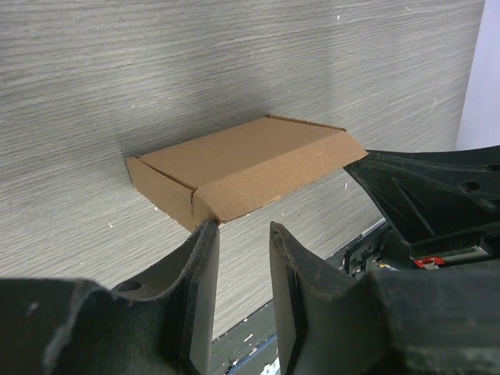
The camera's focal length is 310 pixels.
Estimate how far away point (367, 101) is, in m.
0.369
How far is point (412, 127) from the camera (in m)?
0.460
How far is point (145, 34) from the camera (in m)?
0.196
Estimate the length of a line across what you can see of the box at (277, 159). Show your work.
Physical span ≈ 14.4 cm
Opposite edges: (149, 199), (351, 137)
Apparent span = √((351 − 149)² + (199 − 137)²) = 211 px
